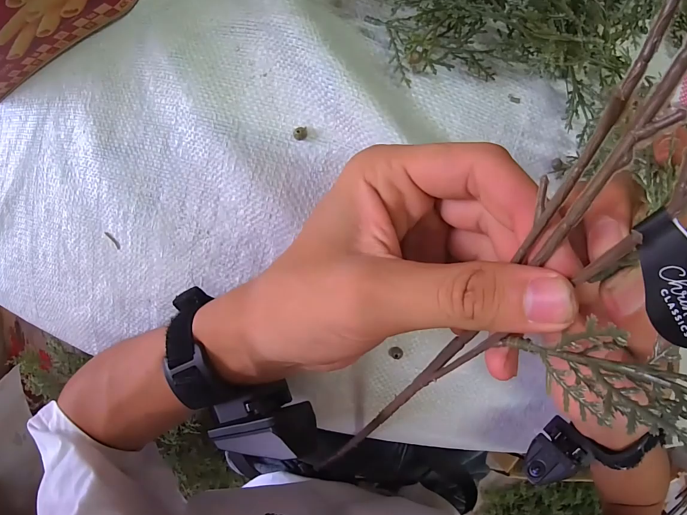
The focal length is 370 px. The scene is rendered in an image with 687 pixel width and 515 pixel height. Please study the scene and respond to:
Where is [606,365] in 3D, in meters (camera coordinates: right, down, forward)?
(0.069, 0.029, 0.077)

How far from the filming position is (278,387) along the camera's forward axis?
20.0 centimetres

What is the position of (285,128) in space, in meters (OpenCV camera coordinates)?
(-0.033, -0.070, 0.193)

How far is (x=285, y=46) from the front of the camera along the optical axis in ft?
0.563

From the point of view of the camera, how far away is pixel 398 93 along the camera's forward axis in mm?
183

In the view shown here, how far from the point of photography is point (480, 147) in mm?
111

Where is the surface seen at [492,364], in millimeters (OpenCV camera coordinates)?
(50, 37, 115)

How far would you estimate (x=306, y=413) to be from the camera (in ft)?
0.626

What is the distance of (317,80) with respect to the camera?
17.4cm

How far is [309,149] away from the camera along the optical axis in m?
0.195

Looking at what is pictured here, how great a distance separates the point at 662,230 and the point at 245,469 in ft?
1.531

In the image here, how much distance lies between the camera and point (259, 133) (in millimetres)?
192

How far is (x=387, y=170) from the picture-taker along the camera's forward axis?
0.126 m

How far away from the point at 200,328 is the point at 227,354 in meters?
0.019
